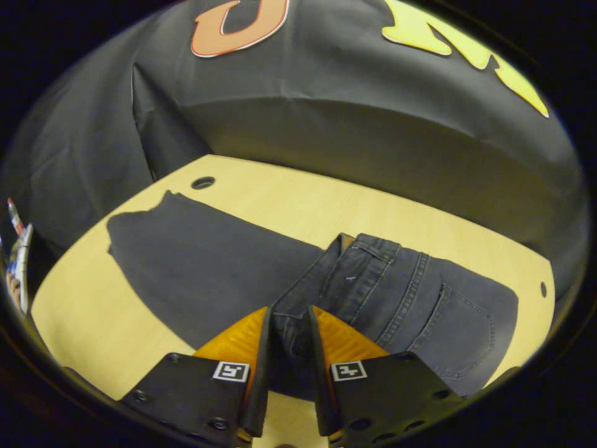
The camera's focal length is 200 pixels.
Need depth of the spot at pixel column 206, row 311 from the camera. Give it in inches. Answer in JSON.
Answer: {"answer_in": 6.8}
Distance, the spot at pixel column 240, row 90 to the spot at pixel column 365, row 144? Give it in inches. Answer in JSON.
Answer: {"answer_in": 11.6}
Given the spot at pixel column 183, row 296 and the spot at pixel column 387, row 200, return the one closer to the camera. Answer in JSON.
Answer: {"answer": "spot at pixel column 183, row 296"}
